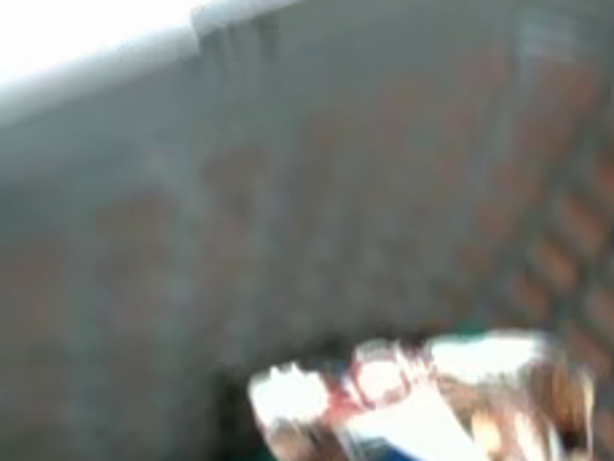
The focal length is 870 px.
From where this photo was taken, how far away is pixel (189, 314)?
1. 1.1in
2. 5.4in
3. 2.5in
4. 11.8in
4.
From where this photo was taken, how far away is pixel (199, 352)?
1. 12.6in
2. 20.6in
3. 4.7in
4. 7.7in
1.
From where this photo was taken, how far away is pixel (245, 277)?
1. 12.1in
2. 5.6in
1.
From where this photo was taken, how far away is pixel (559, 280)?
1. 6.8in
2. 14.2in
2.
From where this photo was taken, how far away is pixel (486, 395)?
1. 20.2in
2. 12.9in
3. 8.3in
2.
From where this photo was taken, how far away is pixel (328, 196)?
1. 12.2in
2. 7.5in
1.
